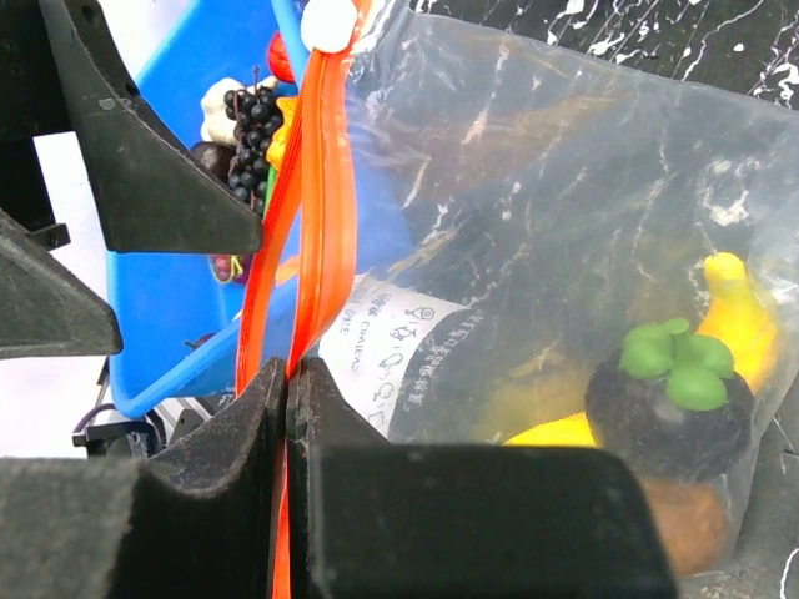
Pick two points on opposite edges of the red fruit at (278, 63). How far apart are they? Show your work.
Real size ~ 4.3 cm
Opposite edges: (272, 39), (284, 81)
Size in the image = sqrt((284 - 272)**2 + (81 - 39)**2) = 44 px
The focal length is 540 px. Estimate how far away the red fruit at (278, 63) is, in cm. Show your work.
Depth = focal length * real size / size in the image = 540 * 4.3 / 44 = 52.8 cm
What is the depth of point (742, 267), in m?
0.29
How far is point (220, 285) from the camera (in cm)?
61.3
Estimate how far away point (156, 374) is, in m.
0.51
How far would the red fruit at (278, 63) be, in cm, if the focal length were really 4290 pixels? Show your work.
Depth = focal length * real size / size in the image = 4290 * 4.3 / 44 = 419.2 cm
